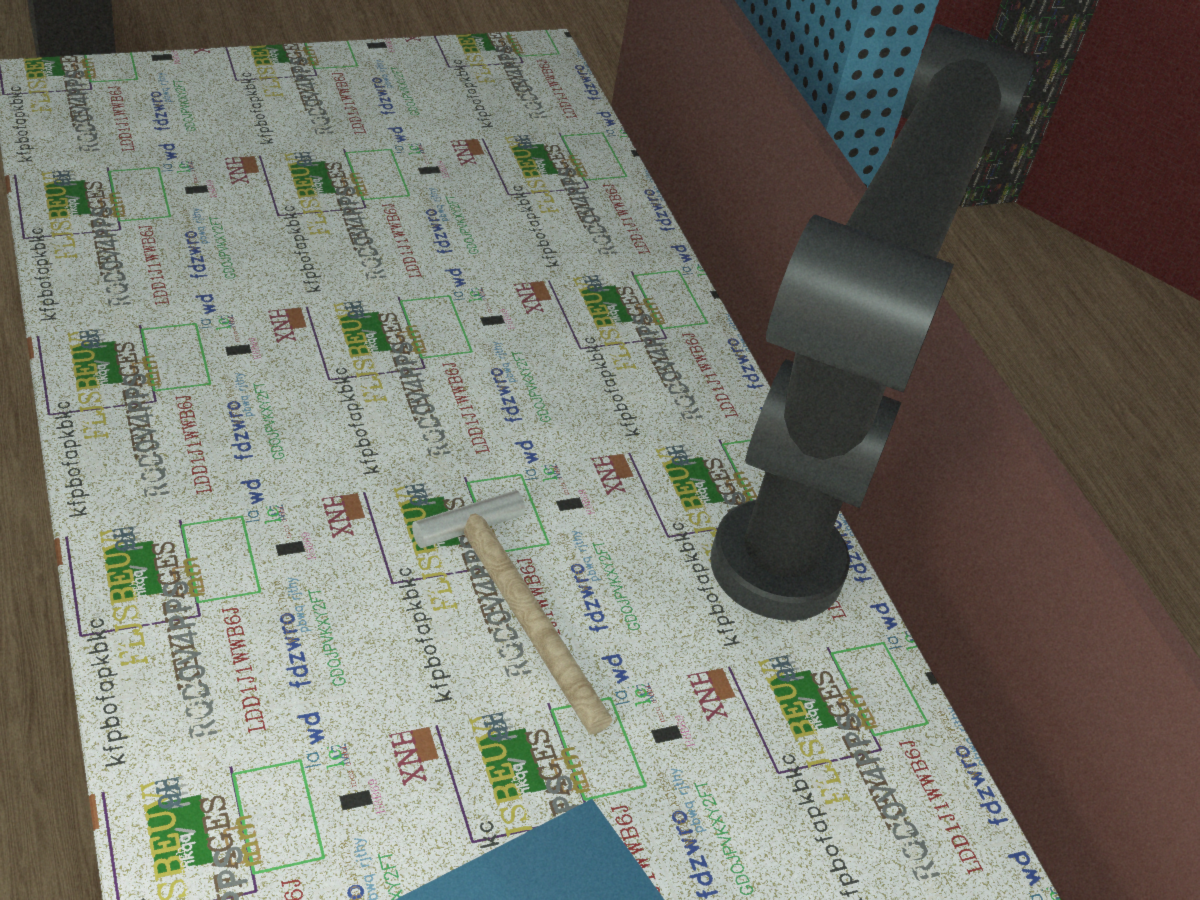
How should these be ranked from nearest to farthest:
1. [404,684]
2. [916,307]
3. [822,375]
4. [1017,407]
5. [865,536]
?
[916,307] < [822,375] < [404,684] < [1017,407] < [865,536]

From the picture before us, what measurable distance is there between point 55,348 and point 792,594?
0.802 metres

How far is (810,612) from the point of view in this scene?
1.516 m

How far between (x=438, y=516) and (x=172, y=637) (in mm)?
273

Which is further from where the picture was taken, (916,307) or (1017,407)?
(1017,407)

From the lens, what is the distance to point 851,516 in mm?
1814

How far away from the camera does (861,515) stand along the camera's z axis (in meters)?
1.791

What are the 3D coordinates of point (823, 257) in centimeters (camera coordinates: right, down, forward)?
(16.4, -14.1, 115.1)

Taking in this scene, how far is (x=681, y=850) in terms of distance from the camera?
4.363 feet

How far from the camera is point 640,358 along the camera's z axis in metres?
1.756

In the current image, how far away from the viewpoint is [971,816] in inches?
54.92

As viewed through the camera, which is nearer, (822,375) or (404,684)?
(822,375)

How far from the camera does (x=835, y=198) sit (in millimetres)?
1745

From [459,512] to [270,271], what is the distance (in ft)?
1.409

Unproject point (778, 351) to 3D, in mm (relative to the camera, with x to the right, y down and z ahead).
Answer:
(220, -121, 1935)

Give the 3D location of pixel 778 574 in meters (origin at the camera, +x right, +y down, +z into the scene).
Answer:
(0.172, 0.120, 1.513)

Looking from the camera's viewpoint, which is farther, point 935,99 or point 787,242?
point 787,242

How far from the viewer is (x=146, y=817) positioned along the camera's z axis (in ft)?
4.202

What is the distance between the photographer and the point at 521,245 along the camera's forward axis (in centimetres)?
186.6

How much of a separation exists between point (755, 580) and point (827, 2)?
2.575 feet

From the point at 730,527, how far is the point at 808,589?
10.1cm

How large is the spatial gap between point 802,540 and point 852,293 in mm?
386

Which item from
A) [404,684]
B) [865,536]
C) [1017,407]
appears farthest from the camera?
[865,536]
